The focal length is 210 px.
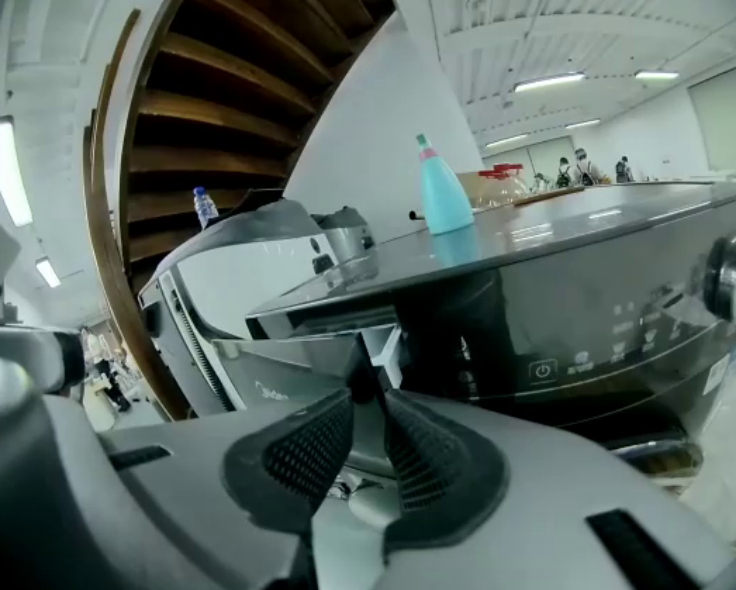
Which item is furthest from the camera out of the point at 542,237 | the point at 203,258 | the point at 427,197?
the point at 203,258

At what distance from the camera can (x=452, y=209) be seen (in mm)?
315

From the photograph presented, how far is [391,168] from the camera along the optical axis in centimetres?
141.4

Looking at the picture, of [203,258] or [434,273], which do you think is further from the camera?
[203,258]

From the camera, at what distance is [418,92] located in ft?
3.78

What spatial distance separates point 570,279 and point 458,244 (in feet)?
0.37

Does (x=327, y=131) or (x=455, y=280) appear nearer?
(x=455, y=280)

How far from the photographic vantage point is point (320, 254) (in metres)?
0.67

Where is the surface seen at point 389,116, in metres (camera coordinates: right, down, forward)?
(0.150, -1.319, 1.260)

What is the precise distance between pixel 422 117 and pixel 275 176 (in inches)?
49.10

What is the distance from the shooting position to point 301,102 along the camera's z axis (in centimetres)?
114.5

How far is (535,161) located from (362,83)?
18.243 ft

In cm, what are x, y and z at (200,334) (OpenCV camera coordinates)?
(-44.2, 10.9, 47.7)

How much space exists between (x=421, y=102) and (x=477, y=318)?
1.81 meters

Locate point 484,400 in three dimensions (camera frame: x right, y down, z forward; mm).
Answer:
(82, 77, 132)

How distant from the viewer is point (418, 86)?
3.723 ft

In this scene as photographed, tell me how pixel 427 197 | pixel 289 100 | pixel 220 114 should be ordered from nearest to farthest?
pixel 427 197 → pixel 220 114 → pixel 289 100

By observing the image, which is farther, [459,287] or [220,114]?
[220,114]

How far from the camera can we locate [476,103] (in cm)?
262.1

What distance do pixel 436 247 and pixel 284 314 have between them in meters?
0.17

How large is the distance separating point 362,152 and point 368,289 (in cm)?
165.8

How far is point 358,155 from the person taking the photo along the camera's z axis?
4.684 ft

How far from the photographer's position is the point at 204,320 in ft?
1.53
